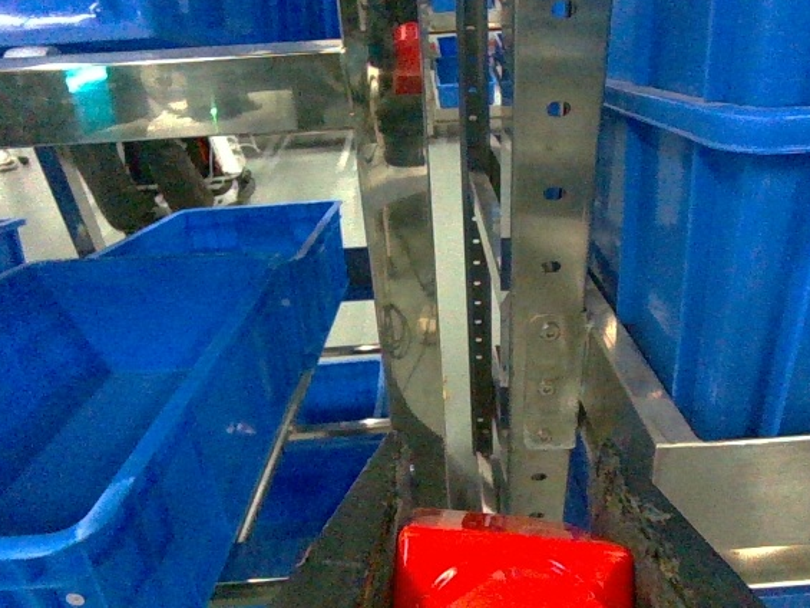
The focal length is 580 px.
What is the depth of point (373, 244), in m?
0.33
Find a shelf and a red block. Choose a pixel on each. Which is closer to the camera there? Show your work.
Shelf: pixel (551, 136), depth ≈ 32.0 cm
Red block: pixel (516, 568), depth ≈ 7.1 cm
Comparison: 7.1 < 32.0
Closer to the camera: red block
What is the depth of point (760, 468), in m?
0.28
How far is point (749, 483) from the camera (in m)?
0.28
